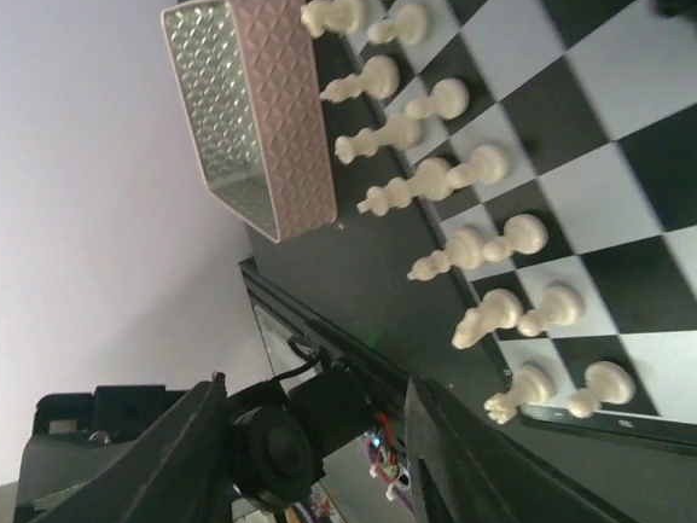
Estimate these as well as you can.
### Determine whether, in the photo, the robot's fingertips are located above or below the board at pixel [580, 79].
In the photo, the robot's fingertips are below the board at pixel [580, 79].

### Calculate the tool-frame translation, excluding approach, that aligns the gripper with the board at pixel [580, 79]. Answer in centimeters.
It's 8.1 cm to the right and 5.3 cm up.

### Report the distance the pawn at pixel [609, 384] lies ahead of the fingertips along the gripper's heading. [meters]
0.060 m in the pointing direction.

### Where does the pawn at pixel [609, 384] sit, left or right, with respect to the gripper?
right

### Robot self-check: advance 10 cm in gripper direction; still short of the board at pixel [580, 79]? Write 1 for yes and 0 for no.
0

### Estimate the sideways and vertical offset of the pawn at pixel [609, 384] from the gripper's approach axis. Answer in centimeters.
The sideways and vertical offset from the gripper's axis to the pawn at pixel [609, 384] is 10.7 cm to the right and 5.1 cm down.

